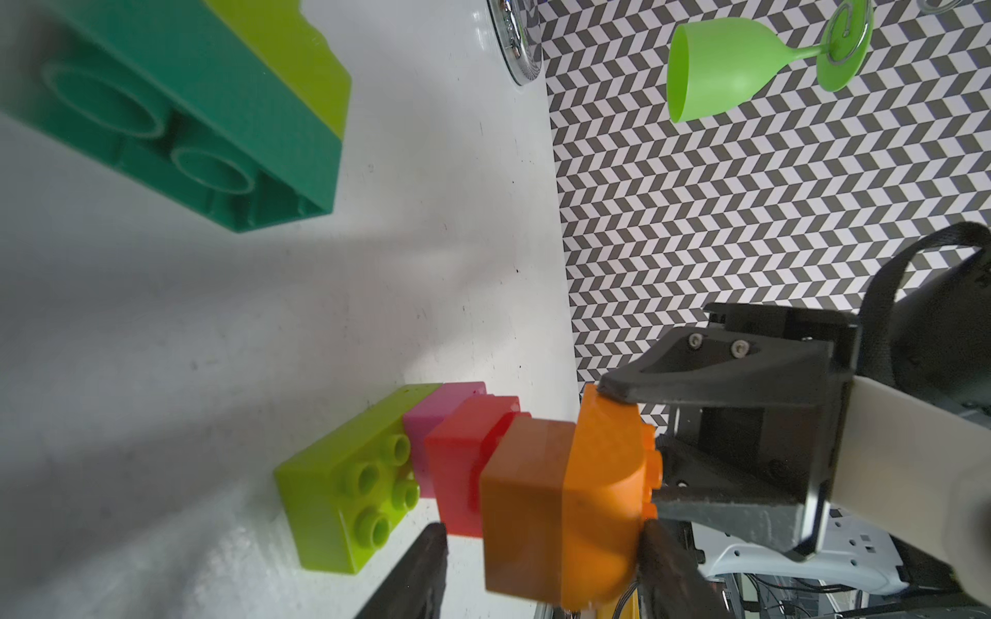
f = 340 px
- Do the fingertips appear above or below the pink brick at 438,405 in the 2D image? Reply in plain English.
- The fingertips appear below the pink brick at 438,405 in the 2D image.
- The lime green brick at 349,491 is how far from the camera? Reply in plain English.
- The estimated depth of the lime green brick at 349,491 from the camera is 0.095 meters.
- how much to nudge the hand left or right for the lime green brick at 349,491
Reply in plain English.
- Relative to the jaws, the side-to-side position of the lime green brick at 349,491 is 0.049 meters left.
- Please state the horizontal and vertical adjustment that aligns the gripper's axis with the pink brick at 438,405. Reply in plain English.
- The planar move that aligns the end effector with the pink brick at 438,405 is 0.032 meters left and 0.009 meters up.
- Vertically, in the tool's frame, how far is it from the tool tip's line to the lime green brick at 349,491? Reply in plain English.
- In the wrist camera image, the vertical offset of the lime green brick at 349,491 from the gripper's pointing line is 0.008 meters up.
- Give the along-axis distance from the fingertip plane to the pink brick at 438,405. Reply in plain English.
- The remaining forward travel before the fingers are even with the pink brick at 438,405 is 0.039 meters.
